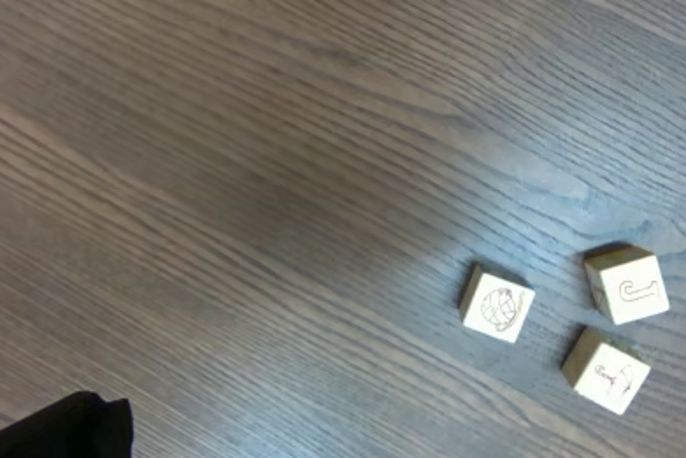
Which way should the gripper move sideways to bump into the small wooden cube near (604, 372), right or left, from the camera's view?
right
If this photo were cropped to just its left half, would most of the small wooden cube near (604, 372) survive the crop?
no
